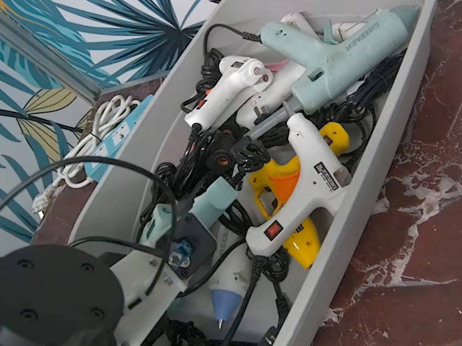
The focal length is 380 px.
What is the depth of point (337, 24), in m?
0.513
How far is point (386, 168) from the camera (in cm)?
37.4
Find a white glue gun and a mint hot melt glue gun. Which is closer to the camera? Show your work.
White glue gun: pixel (245, 75), depth ≈ 46.1 cm
Mint hot melt glue gun: pixel (335, 63), depth ≈ 41.0 cm
Depths: 41.0 < 46.1
Closer: mint hot melt glue gun
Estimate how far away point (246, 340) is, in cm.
37.3
